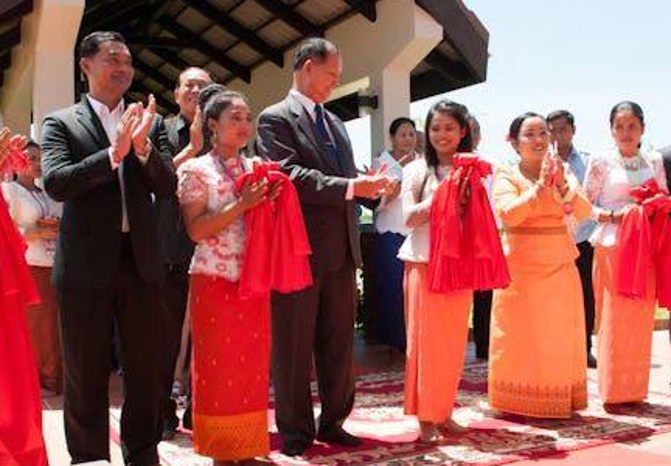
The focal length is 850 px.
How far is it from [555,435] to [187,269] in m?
2.04

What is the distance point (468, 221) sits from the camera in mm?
4105

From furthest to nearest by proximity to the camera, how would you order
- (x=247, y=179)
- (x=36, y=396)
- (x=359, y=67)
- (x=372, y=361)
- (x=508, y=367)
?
(x=359, y=67) → (x=372, y=361) → (x=508, y=367) → (x=247, y=179) → (x=36, y=396)

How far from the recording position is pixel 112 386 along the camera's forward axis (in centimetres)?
622

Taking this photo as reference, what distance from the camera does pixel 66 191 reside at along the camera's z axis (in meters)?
3.07

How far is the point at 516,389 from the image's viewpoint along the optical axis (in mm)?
4499

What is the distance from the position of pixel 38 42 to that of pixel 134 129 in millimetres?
4866

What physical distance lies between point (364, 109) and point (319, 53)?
5.61 metres

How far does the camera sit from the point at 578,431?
14.0 feet

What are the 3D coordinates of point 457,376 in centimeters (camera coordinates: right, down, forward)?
(60, 71, 416)

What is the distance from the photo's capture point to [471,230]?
13.4 ft

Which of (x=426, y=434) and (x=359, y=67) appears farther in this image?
(x=359, y=67)

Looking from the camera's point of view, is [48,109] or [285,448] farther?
[48,109]

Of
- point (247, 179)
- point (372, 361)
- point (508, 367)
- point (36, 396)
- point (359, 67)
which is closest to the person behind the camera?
point (36, 396)

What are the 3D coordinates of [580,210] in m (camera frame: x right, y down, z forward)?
(1.31, -0.12, 4.52)

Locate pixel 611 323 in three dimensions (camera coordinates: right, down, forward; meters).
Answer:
(1.56, 0.51, 4.75)

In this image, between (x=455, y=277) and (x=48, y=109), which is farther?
(x=48, y=109)

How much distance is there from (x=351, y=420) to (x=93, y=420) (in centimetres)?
181

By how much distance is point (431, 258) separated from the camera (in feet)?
13.3

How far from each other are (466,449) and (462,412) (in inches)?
35.6

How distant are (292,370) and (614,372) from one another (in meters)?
1.97

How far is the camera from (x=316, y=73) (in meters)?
3.96

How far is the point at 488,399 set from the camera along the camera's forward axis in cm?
484
